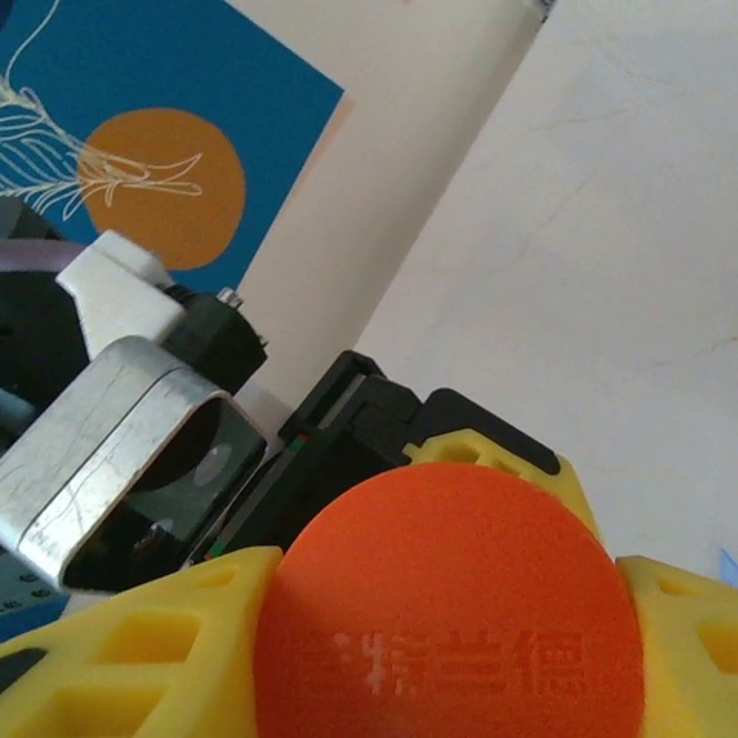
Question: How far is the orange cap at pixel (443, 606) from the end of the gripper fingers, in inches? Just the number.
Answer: 0.9

